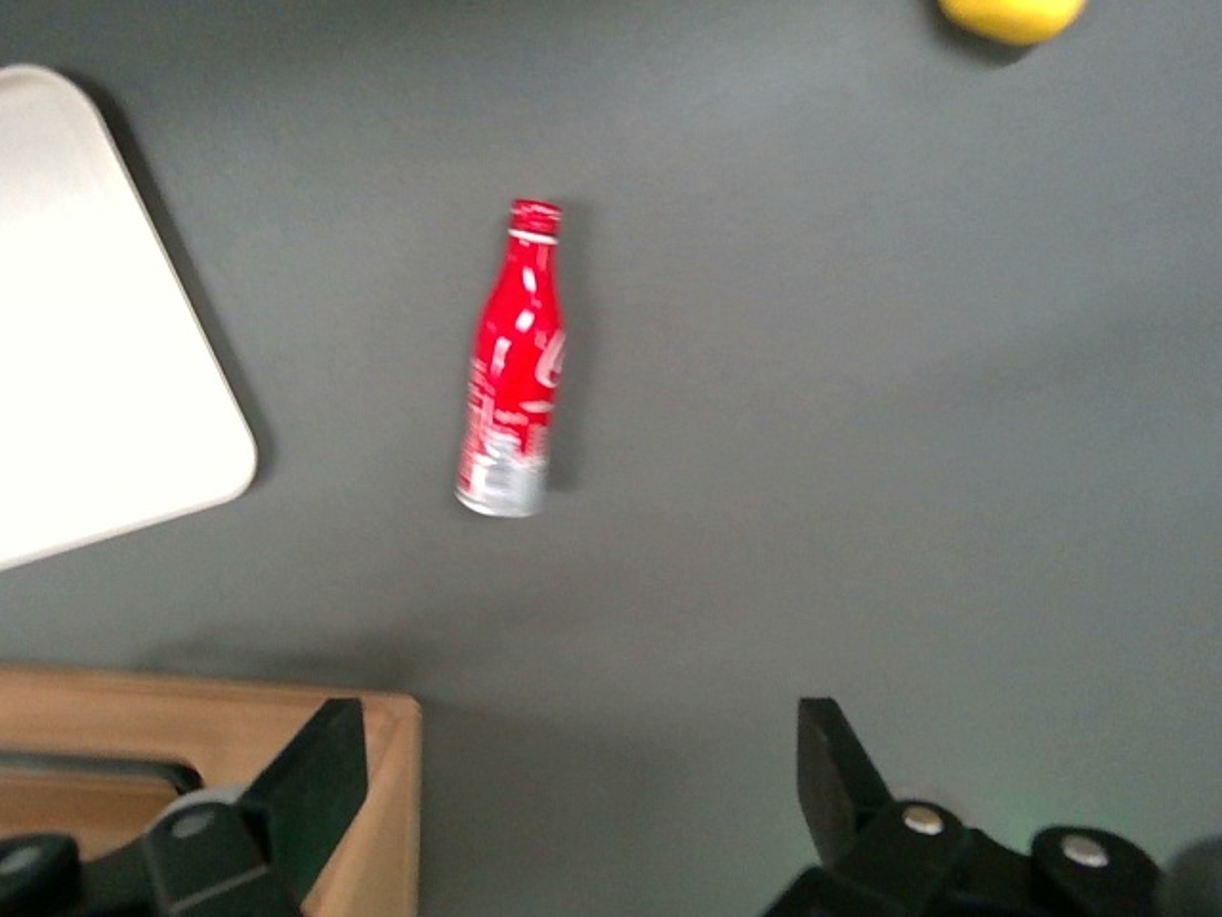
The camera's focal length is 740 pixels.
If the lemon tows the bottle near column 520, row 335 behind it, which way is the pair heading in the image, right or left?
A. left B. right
B. right
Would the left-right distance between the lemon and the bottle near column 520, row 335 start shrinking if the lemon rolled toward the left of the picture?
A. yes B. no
A. yes
